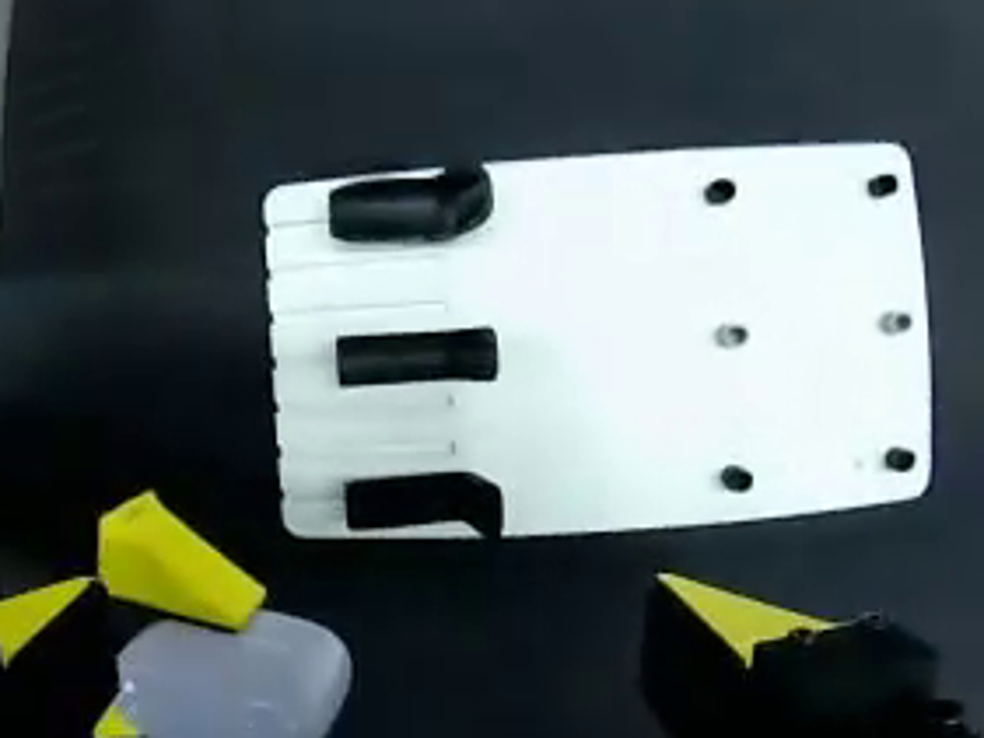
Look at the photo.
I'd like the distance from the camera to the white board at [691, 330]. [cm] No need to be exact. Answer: 29 cm
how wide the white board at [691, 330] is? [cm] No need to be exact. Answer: 16 cm
